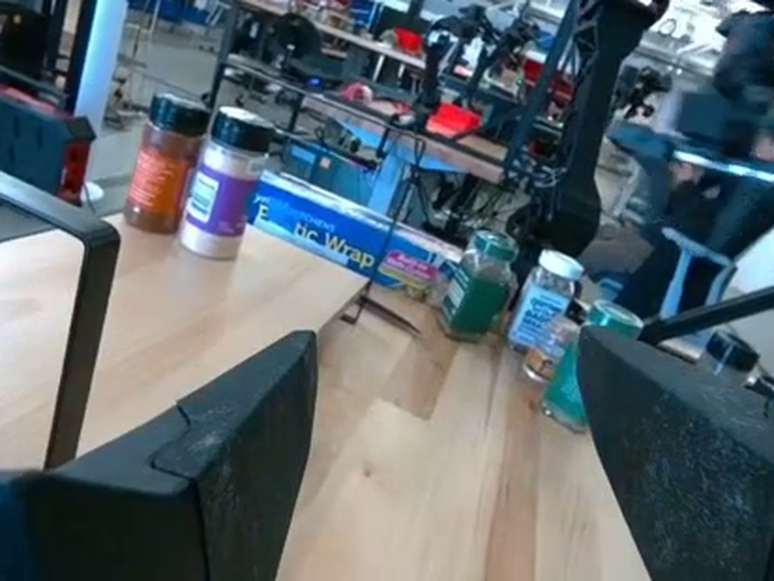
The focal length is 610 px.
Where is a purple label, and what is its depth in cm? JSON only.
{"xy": [220, 184], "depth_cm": 45.2}
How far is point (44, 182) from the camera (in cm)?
227.2
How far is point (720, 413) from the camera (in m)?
0.070
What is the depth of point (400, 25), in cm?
422.6
